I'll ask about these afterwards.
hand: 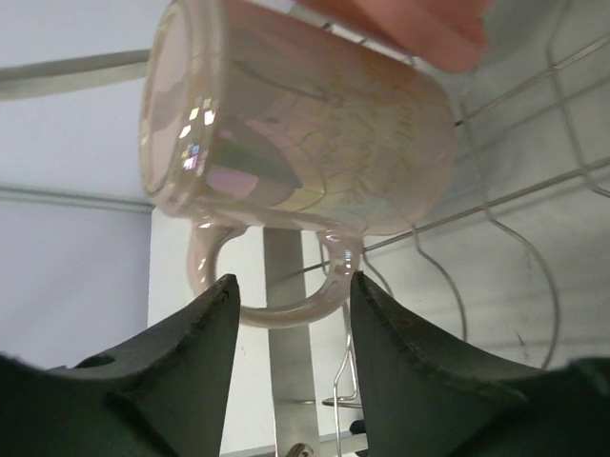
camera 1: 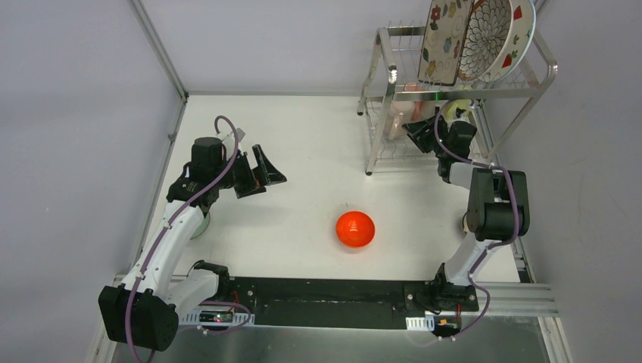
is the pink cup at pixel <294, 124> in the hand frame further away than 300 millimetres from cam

No.

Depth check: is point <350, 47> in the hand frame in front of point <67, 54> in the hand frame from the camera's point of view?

Yes.

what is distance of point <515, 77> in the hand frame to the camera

213 millimetres.

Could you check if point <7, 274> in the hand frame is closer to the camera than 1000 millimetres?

Yes.

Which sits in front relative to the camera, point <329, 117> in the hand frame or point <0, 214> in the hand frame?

Point <329, 117> in the hand frame.

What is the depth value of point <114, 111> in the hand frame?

554 millimetres.

